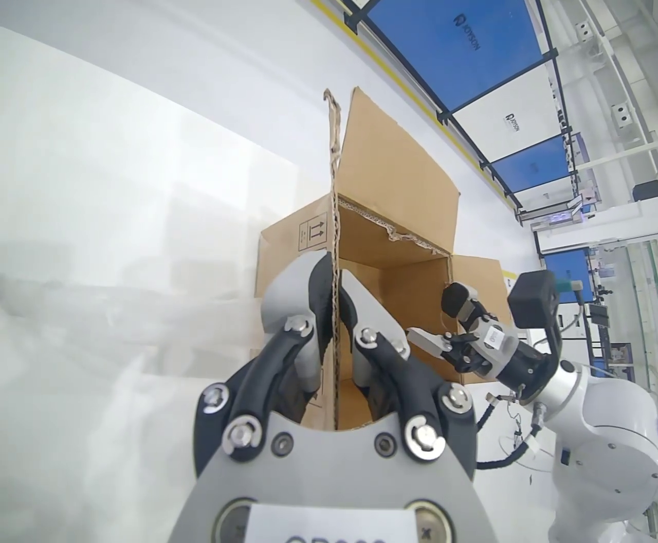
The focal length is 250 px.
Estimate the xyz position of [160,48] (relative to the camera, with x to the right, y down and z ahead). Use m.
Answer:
(-0.674, -0.853, 0.864)

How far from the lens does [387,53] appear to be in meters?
2.025

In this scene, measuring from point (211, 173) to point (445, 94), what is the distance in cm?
292.7

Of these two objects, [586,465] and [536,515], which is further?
[536,515]

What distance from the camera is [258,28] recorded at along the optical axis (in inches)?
46.84

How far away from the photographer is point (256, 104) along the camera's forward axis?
1126 mm

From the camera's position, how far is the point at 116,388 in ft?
0.782

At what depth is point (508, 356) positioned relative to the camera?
0.269 metres

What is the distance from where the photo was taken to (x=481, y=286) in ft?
1.397

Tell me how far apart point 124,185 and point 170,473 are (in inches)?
12.89

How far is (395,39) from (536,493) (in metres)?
5.763

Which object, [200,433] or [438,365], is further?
[438,365]

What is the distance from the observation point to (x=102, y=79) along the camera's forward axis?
26.1 centimetres

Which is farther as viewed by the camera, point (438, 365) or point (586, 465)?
point (438, 365)

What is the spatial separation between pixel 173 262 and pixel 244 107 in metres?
1.096

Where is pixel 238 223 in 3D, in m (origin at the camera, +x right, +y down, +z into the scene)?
(-0.142, -0.070, 0.355)

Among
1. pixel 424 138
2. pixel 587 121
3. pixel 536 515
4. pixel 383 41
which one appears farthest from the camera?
pixel 587 121

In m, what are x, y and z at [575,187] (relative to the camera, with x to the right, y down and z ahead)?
(3.919, -1.379, 3.751)

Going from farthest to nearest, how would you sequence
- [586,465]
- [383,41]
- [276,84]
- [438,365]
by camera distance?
[383,41] > [276,84] > [438,365] > [586,465]

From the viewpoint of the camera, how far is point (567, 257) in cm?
485.3

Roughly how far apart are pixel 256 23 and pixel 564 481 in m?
1.911

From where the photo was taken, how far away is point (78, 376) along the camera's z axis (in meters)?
0.220

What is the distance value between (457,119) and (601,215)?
4.056m
